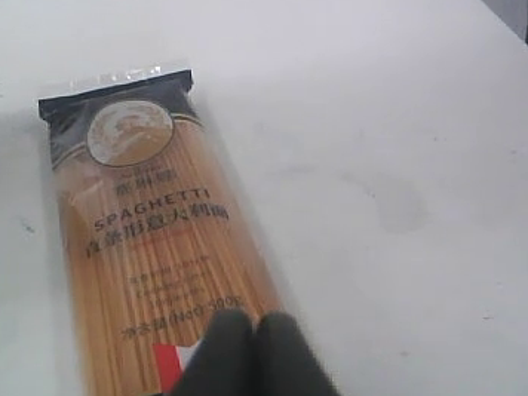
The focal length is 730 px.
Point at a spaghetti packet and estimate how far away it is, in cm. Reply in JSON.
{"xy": [162, 254], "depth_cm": 33.5}
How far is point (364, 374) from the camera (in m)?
0.31
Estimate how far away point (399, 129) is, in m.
0.45
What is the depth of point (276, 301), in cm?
32.5
